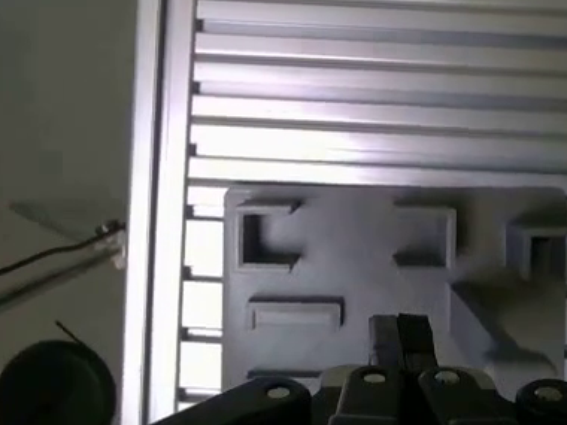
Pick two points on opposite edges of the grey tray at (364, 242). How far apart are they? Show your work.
Physical span ≈ 21.4 cm
Edges: (225, 287), (564, 293)
Span in the image = √((564 − 225)² + (293 − 287)²) = 339 px
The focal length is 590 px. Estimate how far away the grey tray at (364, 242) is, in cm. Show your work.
Depth = focal length × physical span / span in the image = 590 × 21.4 / 339 = 37.2 cm
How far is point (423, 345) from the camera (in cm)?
14.9
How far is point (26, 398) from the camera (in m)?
1.15
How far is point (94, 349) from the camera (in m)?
1.17
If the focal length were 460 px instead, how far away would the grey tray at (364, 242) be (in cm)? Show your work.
Depth = focal length × physical span / span in the image = 460 × 21.4 / 339 = 29.0 cm
